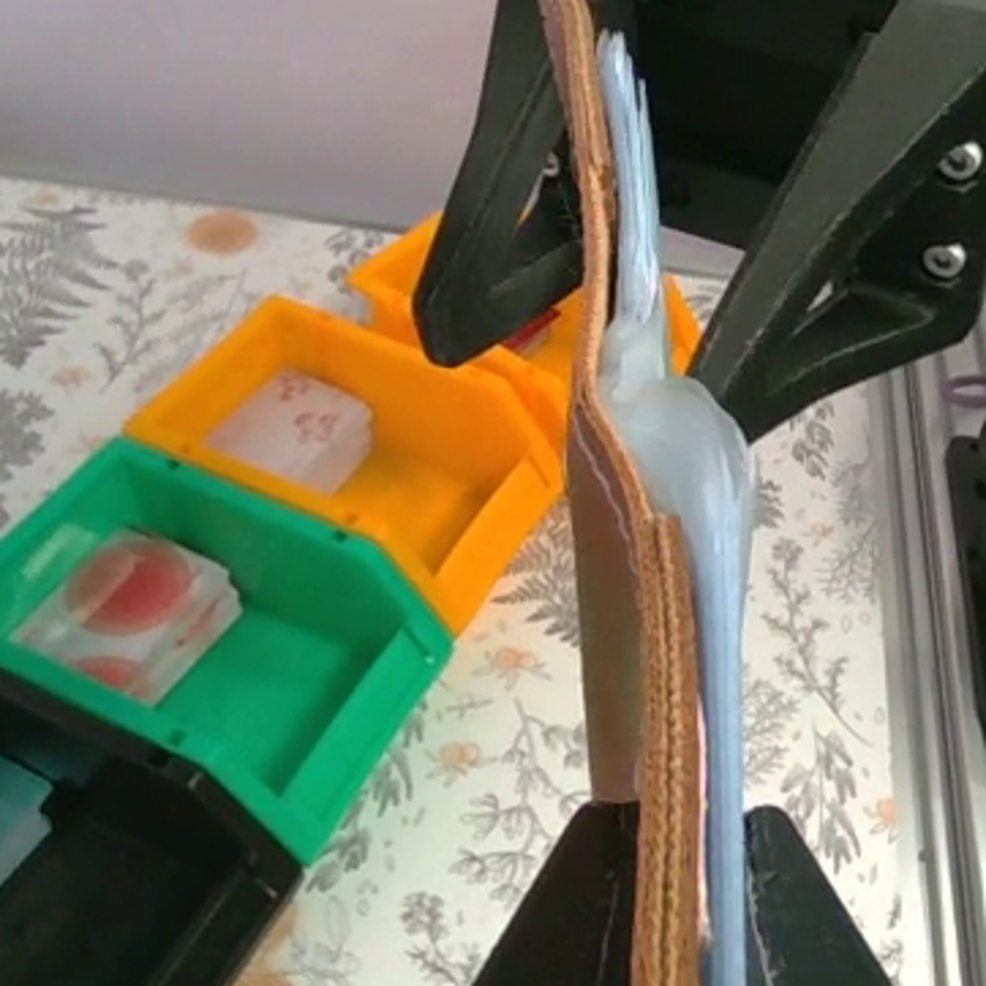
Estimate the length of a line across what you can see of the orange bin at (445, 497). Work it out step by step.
Physical span ~ 18.4 cm
Edges: (215, 347), (526, 533)
Span in pixels = sqrt((526 - 215)**2 + (533 - 347)**2) = 362 px
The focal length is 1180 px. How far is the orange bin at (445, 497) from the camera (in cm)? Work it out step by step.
Distance from the camera = focal length * physical span / span in pixels = 1180 * 18.4 / 362 = 60.0 cm
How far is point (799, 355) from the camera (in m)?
0.193
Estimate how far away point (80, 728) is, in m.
0.442
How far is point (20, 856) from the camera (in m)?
0.477
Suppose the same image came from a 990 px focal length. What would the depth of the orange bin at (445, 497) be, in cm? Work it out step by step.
Distance from the camera = focal length * physical span / span in pixels = 990 * 18.4 / 362 = 50.3 cm
